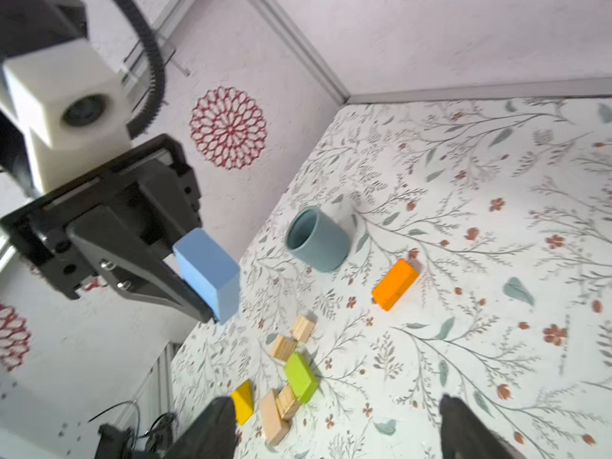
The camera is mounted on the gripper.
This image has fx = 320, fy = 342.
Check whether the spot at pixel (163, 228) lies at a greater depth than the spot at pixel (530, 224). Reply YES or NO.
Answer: NO
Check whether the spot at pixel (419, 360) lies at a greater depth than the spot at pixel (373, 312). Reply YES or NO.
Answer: NO
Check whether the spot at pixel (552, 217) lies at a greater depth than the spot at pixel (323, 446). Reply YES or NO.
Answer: NO
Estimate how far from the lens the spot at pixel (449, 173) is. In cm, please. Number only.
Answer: 40.6
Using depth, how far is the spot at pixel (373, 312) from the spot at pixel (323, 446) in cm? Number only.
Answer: 15.1
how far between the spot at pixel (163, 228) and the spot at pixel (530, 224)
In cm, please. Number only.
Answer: 32.4
